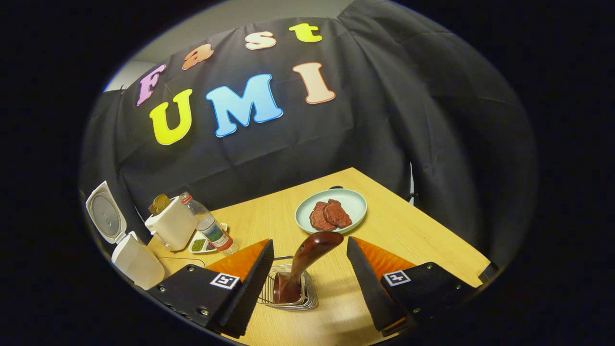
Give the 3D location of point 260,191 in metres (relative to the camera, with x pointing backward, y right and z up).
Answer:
(-0.759, -0.245, -0.093)

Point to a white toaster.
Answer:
[170,223]

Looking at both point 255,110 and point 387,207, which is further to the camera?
point 255,110

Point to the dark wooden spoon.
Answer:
(307, 254)

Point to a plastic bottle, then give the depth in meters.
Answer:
[211, 231], 0.305 meters

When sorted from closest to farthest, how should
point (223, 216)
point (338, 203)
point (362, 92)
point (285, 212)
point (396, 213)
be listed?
point (396, 213), point (338, 203), point (285, 212), point (223, 216), point (362, 92)

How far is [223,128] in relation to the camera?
64.4 cm

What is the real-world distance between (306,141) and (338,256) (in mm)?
605

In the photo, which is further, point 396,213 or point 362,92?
point 362,92

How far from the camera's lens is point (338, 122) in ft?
2.447

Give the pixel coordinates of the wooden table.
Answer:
(432,240)

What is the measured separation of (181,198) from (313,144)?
62.8 cm

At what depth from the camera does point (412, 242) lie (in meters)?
0.232

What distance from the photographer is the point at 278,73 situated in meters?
0.625

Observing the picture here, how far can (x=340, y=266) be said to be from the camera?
9.63 inches

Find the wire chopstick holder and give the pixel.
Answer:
(311, 300)

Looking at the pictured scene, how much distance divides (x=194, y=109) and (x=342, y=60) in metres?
0.879

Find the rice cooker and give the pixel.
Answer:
(137, 259)

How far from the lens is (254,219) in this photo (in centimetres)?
50.6

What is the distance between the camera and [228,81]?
0.582 m

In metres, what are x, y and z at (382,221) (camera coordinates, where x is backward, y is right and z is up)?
(-0.325, 0.174, -0.122)

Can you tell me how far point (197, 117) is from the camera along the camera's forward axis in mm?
594

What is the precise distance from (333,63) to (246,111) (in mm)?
575
